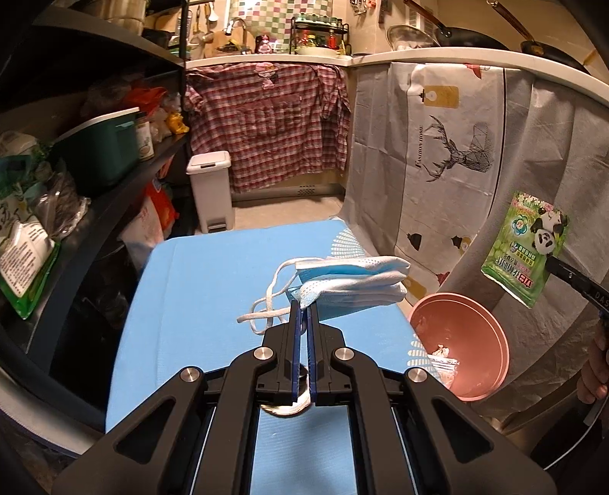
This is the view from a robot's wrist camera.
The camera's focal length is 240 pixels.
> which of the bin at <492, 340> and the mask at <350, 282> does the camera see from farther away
The bin.
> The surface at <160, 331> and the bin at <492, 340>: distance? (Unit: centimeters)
63.8 centimeters.
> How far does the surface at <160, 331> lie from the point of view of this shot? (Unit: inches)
11.9 inches.
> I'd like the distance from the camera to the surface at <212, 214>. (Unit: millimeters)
1033 millimeters.
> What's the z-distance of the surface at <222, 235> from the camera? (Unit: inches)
20.3 inches.
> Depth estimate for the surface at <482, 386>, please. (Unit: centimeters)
31.4 centimeters.
